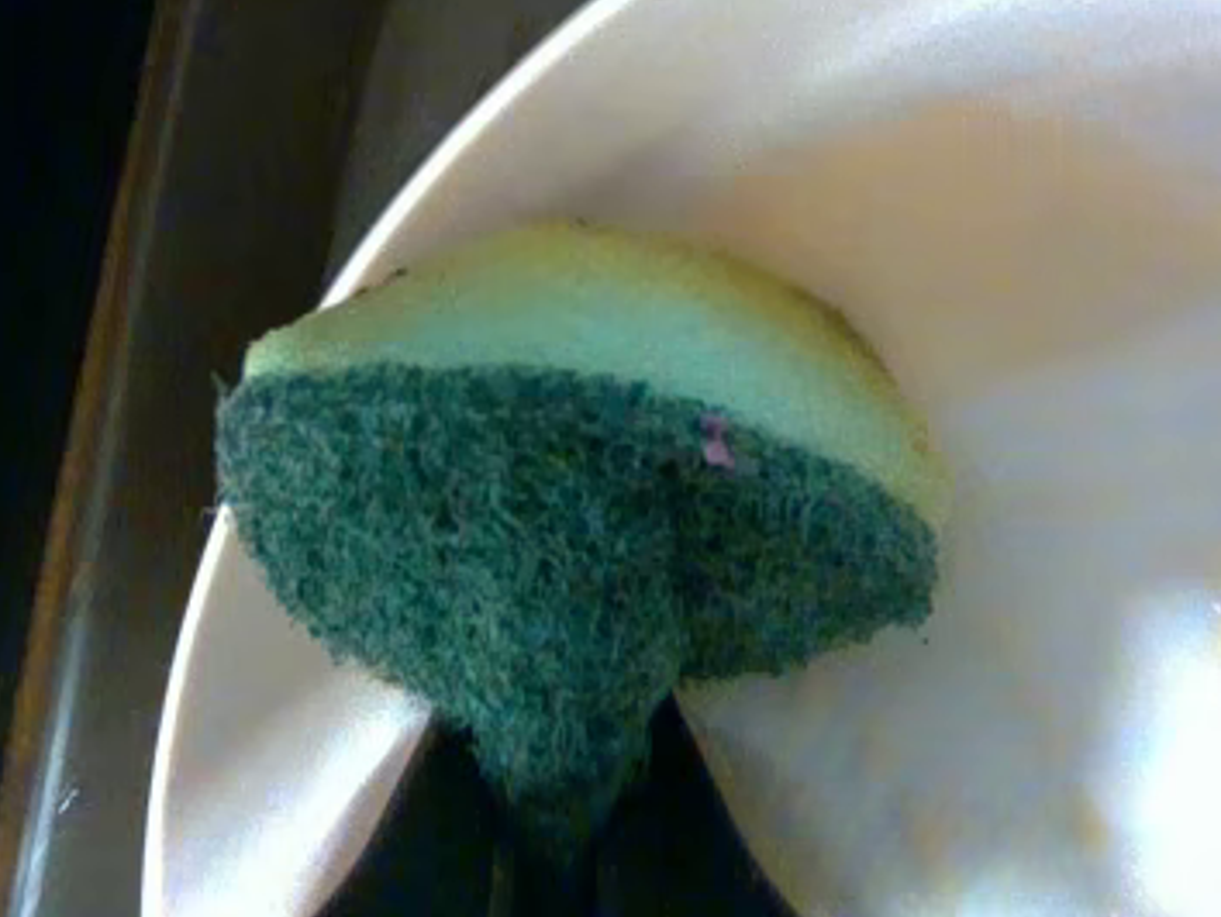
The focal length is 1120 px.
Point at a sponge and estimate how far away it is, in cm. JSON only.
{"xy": [570, 539], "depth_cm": 7.9}
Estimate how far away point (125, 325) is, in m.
0.132
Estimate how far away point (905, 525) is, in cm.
8.7
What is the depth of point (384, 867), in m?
0.063
